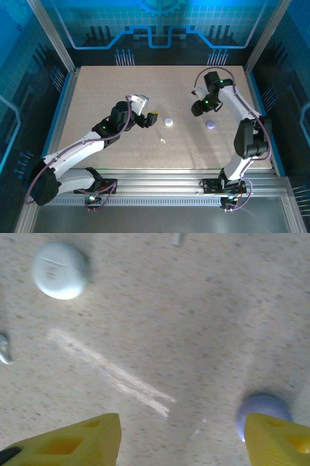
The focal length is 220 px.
Along the camera's viewing axis, the lavender case seen at column 262, row 408 is 0.187 metres out.
From where the picture was taken, the white case seen at column 59, row 270 is about 0.188 metres away.
To line the gripper up with the lavender case seen at column 262, row 408, it needs to move 0.070 metres to the right.
Relative to the gripper, the white case seen at column 59, row 270 is on the left.
In the end effector frame, the vertical misalignment between the approach axis and the white case seen at column 59, row 270 is 0.045 metres up.
